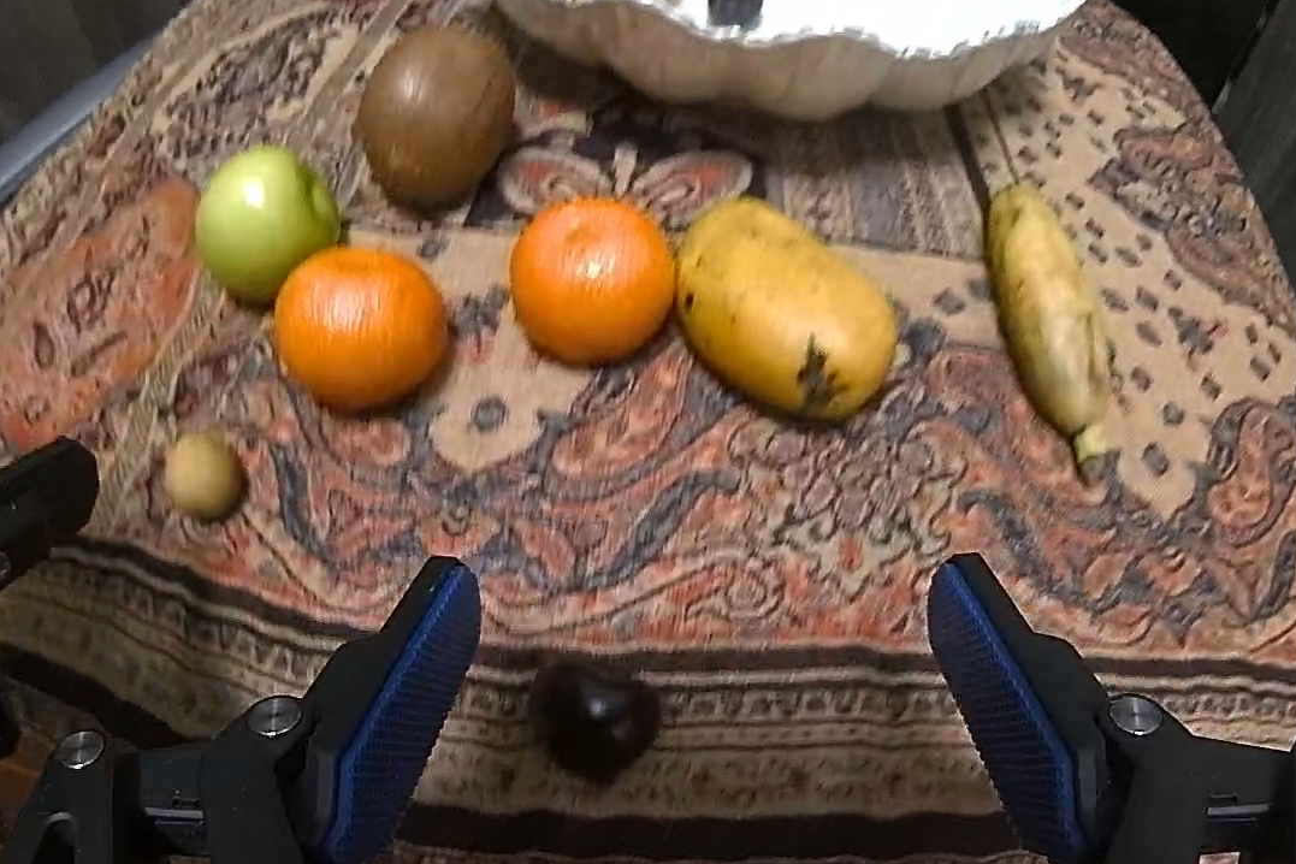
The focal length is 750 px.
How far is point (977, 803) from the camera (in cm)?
13.9
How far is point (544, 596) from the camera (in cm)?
16.8
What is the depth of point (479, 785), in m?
0.14
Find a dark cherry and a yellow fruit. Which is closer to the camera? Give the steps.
Dark cherry: pixel (595, 712), depth ≈ 13.5 cm
Yellow fruit: pixel (775, 311), depth ≈ 18.3 cm
Comparison: 13.5 < 18.3
Answer: dark cherry
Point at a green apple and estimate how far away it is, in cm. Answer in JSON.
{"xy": [267, 212], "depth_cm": 19.0}
